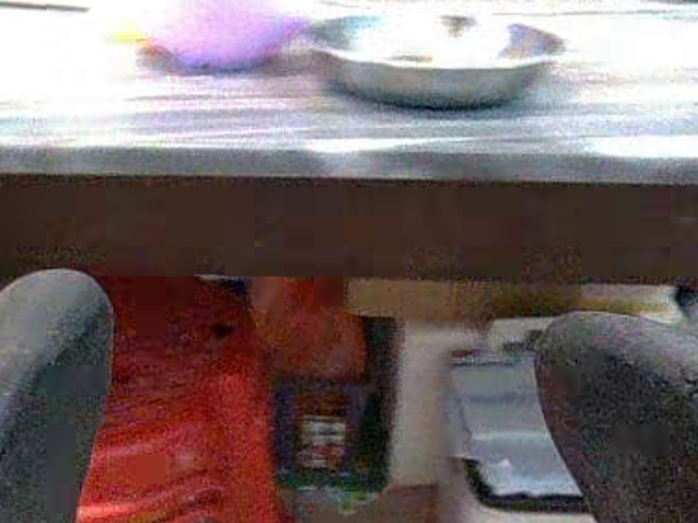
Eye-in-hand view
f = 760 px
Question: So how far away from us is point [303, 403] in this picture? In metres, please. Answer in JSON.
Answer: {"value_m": 1.040}

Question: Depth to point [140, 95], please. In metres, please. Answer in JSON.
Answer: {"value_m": 0.423}

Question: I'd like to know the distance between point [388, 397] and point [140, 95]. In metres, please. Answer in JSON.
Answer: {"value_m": 0.703}

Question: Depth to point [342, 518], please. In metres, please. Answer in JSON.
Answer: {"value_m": 1.069}

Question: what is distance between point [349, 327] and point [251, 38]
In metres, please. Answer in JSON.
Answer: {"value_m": 0.606}

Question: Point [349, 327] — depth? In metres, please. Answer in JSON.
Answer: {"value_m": 1.011}

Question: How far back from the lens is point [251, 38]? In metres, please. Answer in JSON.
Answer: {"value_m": 0.451}

